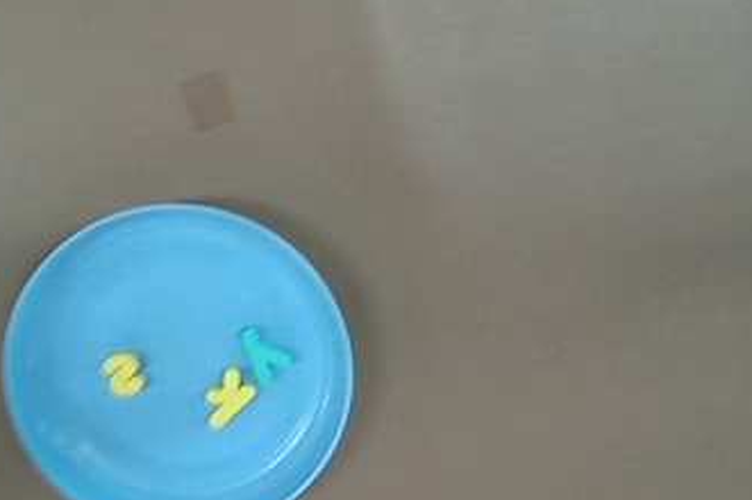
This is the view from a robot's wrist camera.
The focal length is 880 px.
> Does a 40 cm opening suffice to grasp the blue plate at (187, 289) across its width? Return a boolean.
true
